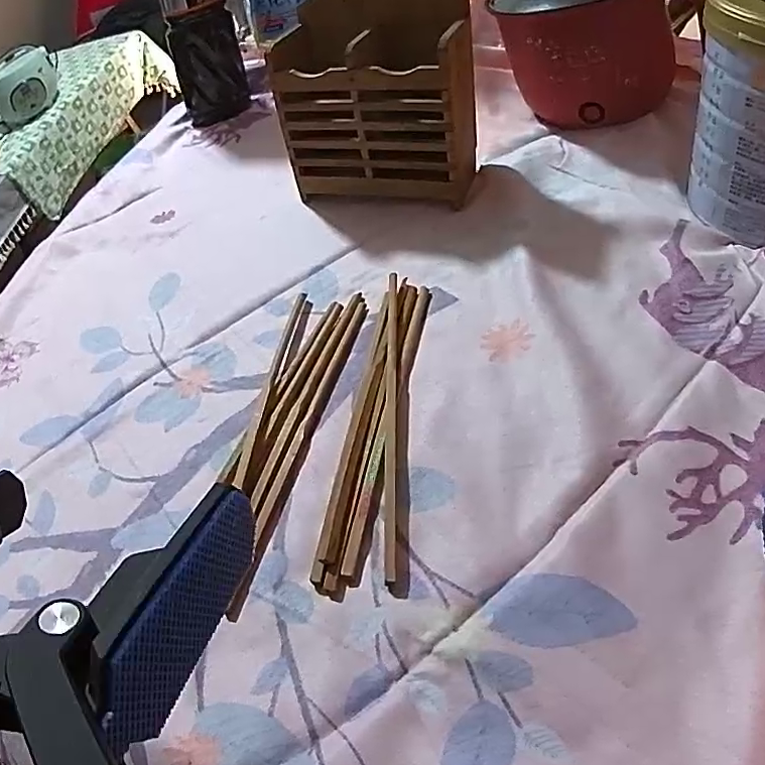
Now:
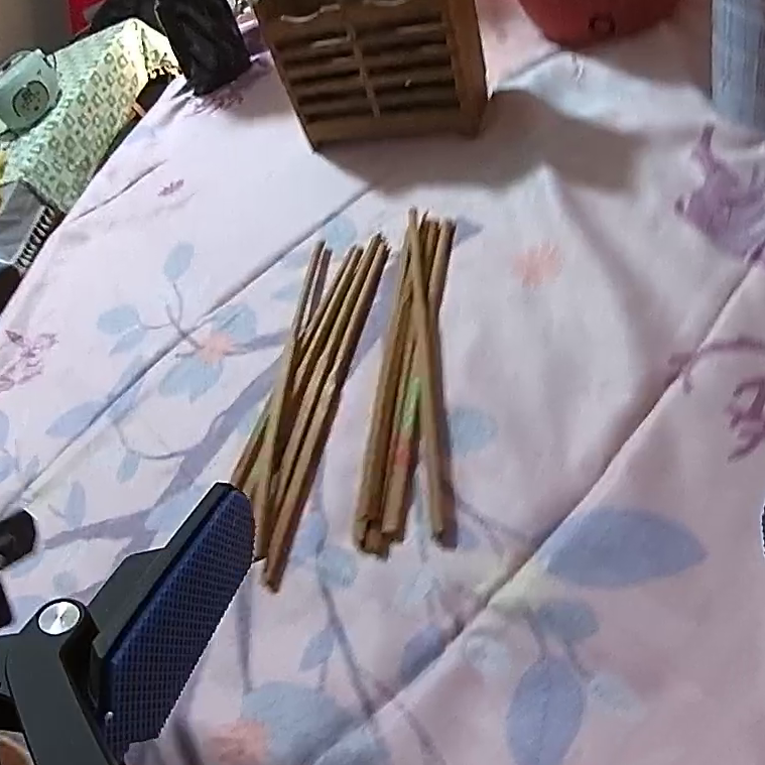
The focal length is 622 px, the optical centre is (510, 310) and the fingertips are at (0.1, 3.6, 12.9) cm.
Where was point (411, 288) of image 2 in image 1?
[385, 350]
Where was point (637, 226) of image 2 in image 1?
[603, 313]
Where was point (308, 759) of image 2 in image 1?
out of view
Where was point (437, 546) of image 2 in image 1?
[389, 594]
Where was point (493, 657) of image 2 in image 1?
[433, 699]
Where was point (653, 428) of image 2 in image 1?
[599, 505]
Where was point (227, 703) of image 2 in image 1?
[183, 717]
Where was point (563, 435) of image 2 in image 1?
[516, 503]
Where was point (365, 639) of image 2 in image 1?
[315, 672]
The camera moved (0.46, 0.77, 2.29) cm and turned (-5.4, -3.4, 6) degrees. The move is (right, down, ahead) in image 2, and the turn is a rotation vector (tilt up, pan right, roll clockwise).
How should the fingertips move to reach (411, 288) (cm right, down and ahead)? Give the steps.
Same point in image 1: (385, 350)
Lens distortion: too large to triangulate
Depth ≈ 34.7 cm
Right of the camera = (x - centre x) × depth / focal length = (411 - 510) × 34.7 / 622 = -5.5 cm
Down from the camera = (y - centre y) × depth / focal length = (288 - 310) × 34.7 / 622 = -1.2 cm
Offset = (right, down, depth) - fingertips = (-5.5, -1.2, 34.7) - (0.1, 3.6, 12.9) = (-5.6, -4.8, 21.8) cm
Is that point where the fingertips would close? no
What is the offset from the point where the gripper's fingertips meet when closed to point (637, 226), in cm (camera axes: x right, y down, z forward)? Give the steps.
Same point in image 1: (603, 313)
Lens distortion: too large to triangulate
Depth ≈ 36.1 cm
Right of the camera ≈ 7.5 cm
Down from the camera ≈ -5.0 cm
Offset = (right, down, depth) - fingertips = (7.5, -5.0, 36.1) - (0.1, 3.6, 12.9) = (7.4, -8.6, 23.2) cm
Is that point where the fingertips would close? no
